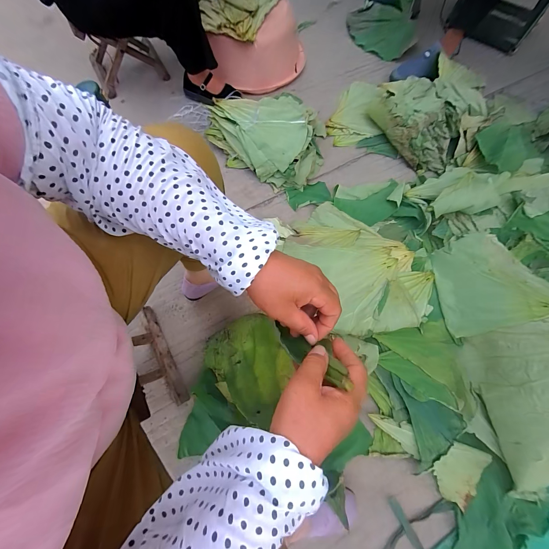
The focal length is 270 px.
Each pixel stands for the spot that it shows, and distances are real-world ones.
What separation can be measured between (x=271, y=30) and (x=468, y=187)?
956 millimetres

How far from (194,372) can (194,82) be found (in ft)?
3.692

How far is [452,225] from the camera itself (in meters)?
0.860

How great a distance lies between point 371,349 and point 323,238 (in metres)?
0.355

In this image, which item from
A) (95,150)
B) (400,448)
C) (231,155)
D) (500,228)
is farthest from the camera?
(231,155)

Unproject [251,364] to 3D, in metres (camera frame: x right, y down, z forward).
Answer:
(-0.055, 0.213, 0.632)

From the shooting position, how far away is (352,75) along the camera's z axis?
1.184 meters

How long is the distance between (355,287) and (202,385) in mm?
484

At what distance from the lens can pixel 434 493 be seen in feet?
2.090

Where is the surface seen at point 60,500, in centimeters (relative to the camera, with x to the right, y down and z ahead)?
(-16.6, 17.5, 20.6)

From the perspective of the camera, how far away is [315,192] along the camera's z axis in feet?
3.096

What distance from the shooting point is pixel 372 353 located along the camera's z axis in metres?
0.681

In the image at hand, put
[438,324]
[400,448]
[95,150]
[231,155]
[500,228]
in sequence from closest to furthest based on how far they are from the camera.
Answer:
[95,150]
[400,448]
[438,324]
[500,228]
[231,155]

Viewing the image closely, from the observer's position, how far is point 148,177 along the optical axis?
0.274 metres

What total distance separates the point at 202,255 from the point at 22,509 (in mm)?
228

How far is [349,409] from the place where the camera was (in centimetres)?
24.6

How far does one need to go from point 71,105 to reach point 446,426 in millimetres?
917

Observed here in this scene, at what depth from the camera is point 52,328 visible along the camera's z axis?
211 mm

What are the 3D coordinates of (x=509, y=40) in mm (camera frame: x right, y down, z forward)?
(980, -974, 1109)

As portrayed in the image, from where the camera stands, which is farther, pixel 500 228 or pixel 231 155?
pixel 231 155

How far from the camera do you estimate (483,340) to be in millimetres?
687

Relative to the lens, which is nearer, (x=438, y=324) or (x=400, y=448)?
(x=400, y=448)

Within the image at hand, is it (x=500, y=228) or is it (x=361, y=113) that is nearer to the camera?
(x=500, y=228)
